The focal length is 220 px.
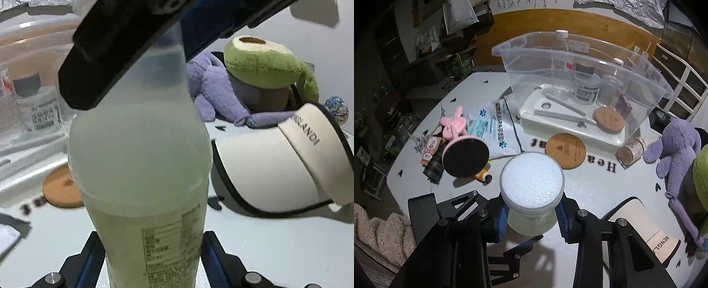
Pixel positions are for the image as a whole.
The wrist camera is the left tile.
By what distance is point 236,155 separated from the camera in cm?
24.4

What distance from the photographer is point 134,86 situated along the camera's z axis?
0.063 m

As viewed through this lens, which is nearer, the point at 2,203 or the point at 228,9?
the point at 228,9

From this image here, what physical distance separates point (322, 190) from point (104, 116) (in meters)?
0.246

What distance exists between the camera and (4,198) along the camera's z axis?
22.1 cm

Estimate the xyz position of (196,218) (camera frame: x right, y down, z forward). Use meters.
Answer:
(0.008, 0.029, 0.084)

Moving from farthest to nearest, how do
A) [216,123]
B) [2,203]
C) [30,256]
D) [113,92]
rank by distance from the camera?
[216,123] > [2,203] > [30,256] > [113,92]

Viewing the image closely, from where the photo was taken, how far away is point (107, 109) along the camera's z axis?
0.064 metres

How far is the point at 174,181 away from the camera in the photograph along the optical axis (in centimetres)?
7.1

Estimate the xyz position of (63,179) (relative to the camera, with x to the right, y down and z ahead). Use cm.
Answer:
(-14.6, 4.3, 25.1)

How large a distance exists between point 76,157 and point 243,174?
0.194 meters

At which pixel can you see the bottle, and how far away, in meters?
[142, 164], 0.067 meters

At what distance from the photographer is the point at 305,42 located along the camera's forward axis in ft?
1.676

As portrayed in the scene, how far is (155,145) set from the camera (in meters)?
0.068

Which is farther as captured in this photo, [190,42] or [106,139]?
[190,42]

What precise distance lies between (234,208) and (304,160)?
0.327 feet

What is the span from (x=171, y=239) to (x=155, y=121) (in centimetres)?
4.6

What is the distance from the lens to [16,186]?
0.801 feet
